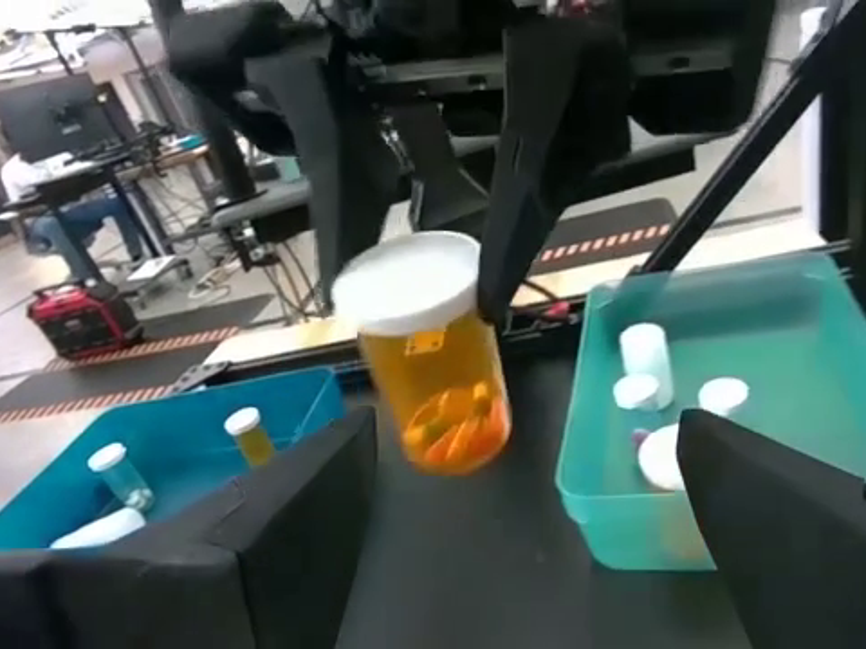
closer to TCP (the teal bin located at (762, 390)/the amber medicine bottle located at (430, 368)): the amber medicine bottle
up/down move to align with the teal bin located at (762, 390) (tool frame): down 135 mm
